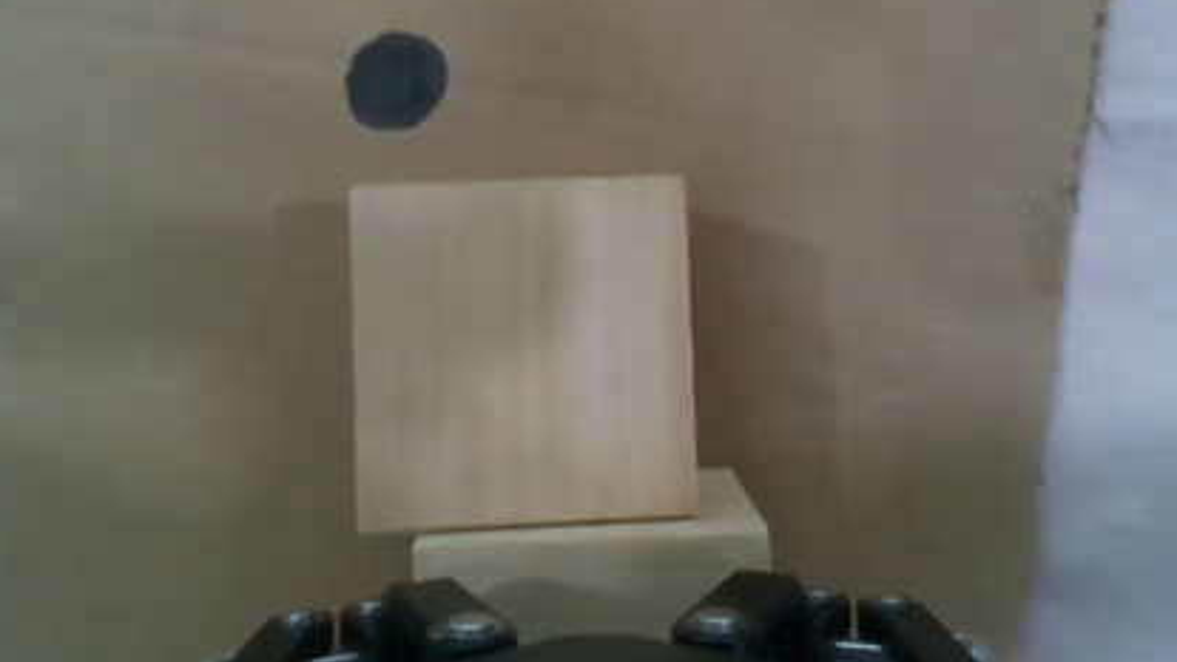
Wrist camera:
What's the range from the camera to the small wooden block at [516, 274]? About 19.2 centimetres
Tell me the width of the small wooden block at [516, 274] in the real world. About 5.0 centimetres
